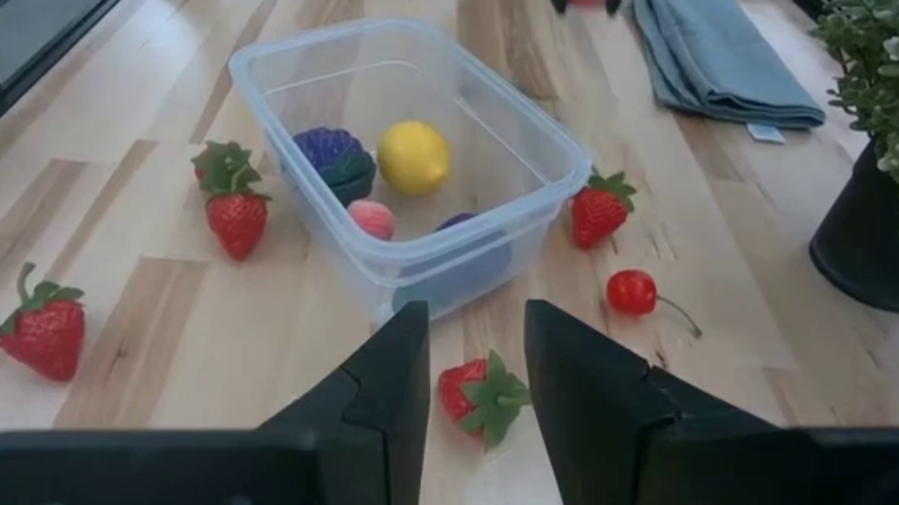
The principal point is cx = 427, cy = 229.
Using the camera axes x right, y down, z forward, what are the x, y, z coordinates of the red cherry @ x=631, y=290 in m? -> (0.105, 0.030, 0.270)
